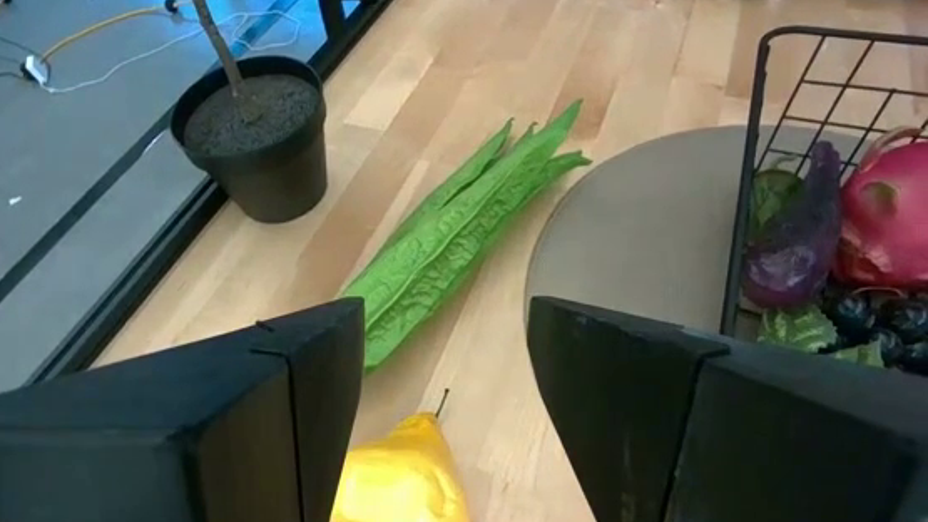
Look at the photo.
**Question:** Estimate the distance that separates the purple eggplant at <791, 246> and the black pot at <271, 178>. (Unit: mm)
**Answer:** 366 mm.

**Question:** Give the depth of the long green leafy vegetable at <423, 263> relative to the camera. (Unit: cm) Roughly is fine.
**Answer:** 39 cm.

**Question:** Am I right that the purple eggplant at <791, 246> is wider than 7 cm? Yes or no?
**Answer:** No.

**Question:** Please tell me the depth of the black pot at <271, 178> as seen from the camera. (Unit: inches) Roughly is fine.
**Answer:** 18 in.

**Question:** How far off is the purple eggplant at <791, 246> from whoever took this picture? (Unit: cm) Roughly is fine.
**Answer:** 32 cm.

